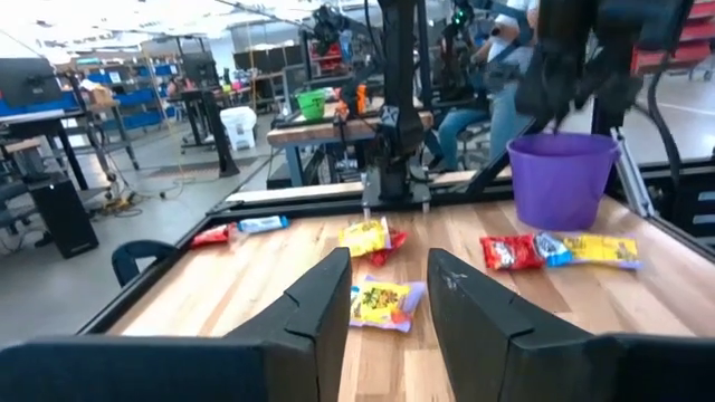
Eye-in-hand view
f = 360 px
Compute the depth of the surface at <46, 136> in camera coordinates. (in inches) 140.0 in
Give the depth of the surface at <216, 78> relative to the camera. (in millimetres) 4859 mm
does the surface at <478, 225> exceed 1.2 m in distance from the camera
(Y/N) N
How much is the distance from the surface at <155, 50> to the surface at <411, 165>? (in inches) 202.8 in
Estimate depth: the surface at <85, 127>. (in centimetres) 414.3 cm
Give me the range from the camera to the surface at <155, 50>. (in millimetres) 4646 mm
